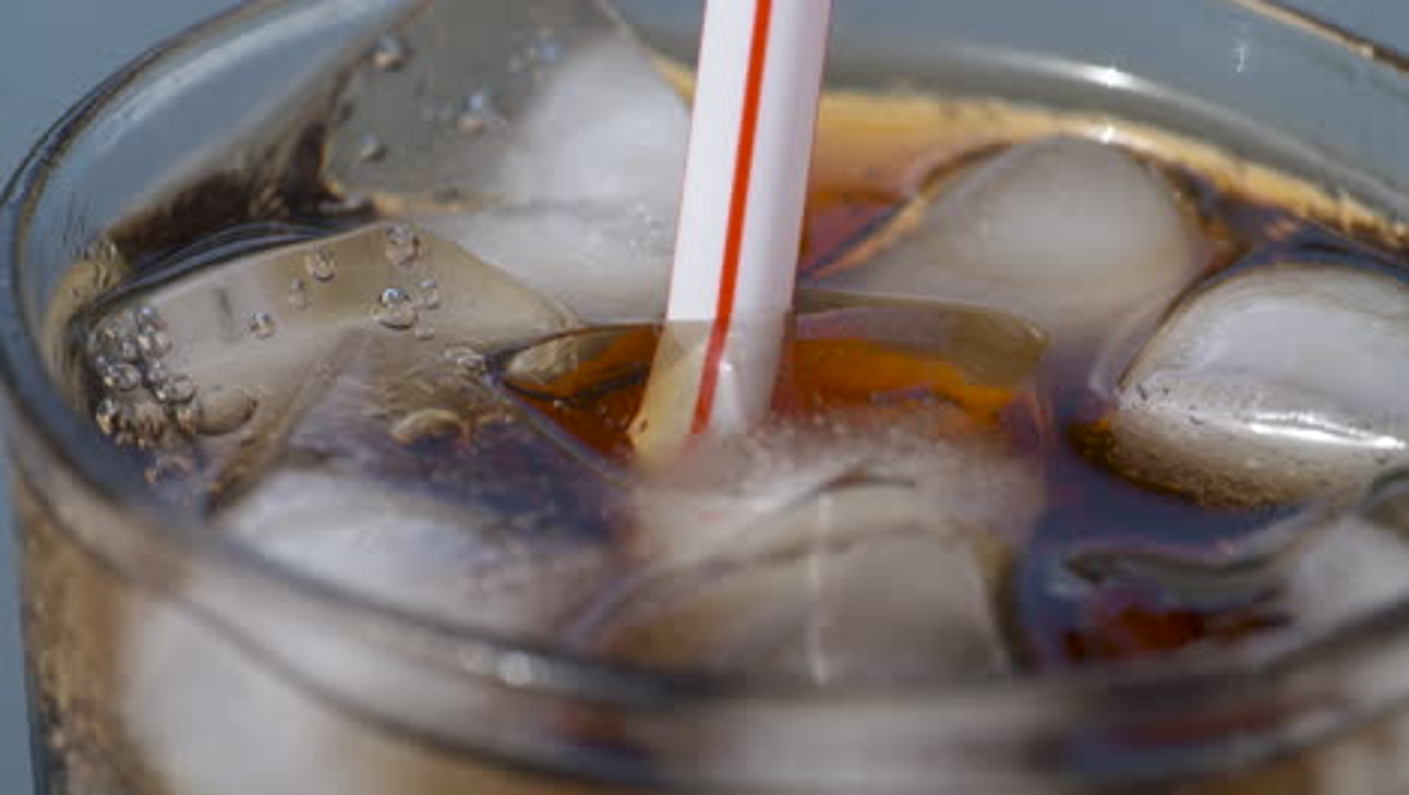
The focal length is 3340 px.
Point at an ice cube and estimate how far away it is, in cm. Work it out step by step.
Location: (293, 329)
Endpoints: (100, 377), (546, 299)
Apparent size = √((546 − 100)² + (377 − 299)²) = 453 px
True size ≈ 2.5 cm
Distance = focal length × true size ÷ apparent size = 3340 × 2.5 ÷ 453 = 18.4 cm
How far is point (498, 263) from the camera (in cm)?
19.6
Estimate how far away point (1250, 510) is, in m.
0.175
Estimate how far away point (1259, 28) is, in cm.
20.8
